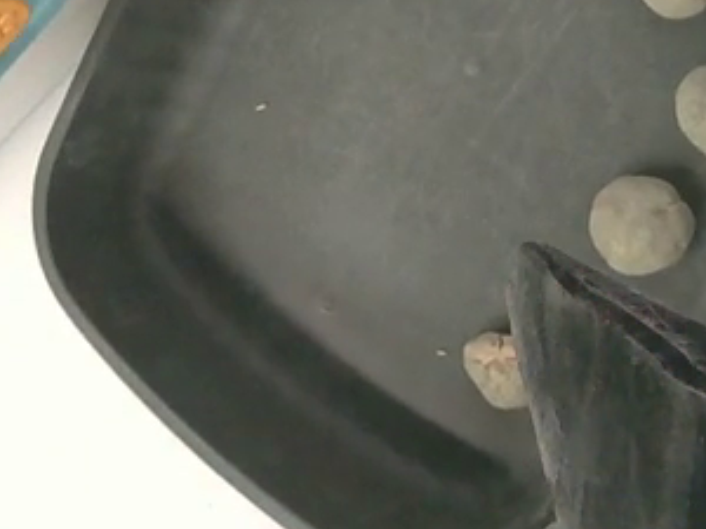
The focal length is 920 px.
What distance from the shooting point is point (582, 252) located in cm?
36.0

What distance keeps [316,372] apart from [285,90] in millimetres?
123

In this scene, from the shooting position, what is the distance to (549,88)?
0.36 m

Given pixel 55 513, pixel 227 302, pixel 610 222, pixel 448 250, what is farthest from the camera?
pixel 55 513

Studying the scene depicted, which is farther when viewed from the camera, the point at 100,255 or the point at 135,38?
the point at 100,255

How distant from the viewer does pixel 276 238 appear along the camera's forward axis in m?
0.41

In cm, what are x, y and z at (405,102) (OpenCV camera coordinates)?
(2.1, -6.7, 37.8)

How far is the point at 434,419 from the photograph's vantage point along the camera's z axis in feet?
1.28

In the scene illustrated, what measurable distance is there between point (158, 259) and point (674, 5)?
0.24m

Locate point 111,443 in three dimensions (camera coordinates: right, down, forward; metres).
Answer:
(-0.121, 0.089, 0.460)

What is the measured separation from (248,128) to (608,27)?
0.515 ft

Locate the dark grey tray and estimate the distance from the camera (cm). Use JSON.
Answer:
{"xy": [260, 203], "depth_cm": 40.9}

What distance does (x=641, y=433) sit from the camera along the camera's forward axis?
10.8 centimetres

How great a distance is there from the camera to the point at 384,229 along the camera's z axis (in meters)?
0.39

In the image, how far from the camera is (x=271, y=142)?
1.324 ft

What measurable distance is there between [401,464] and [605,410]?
0.912 ft

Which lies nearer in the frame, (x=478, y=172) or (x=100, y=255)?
(x=478, y=172)

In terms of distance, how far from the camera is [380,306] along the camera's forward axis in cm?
39.4
